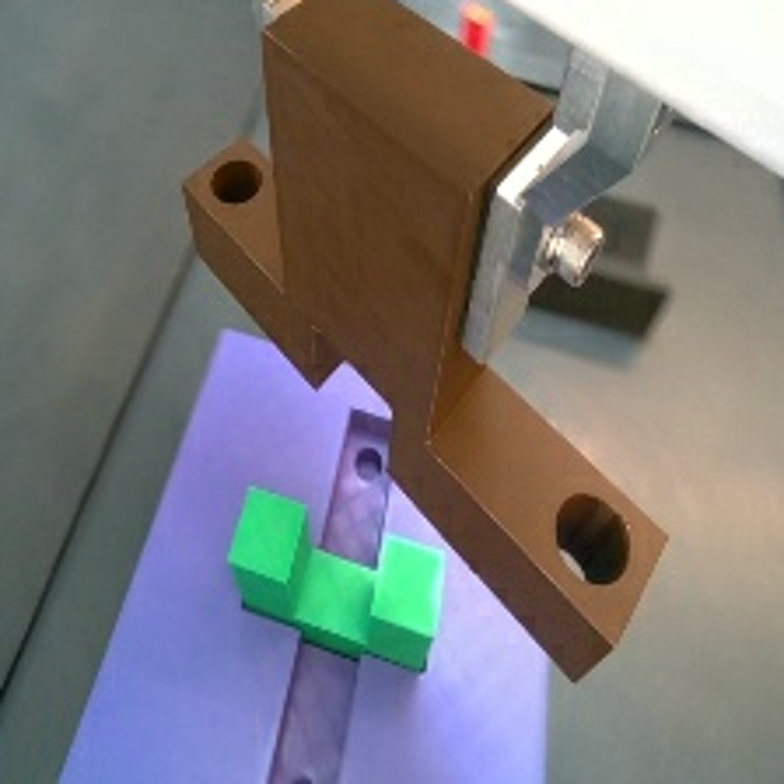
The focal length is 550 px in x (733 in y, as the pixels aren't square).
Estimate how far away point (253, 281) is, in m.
0.217
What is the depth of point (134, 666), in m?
0.286
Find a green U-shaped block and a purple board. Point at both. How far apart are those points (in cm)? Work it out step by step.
Green U-shaped block: at (390, 610), depth ~ 25.0 cm
Purple board: at (190, 687), depth ~ 28.3 cm
Difference across the image ~ 11.0 cm
Depth difference = 28.3 - 25.0 = 3.3 cm
Total distance = sqrt(difference across the image**2 + depth difference**2) = sqrt(11.0**2 + 3.3**2) = 11.5 cm
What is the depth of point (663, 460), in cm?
40.5
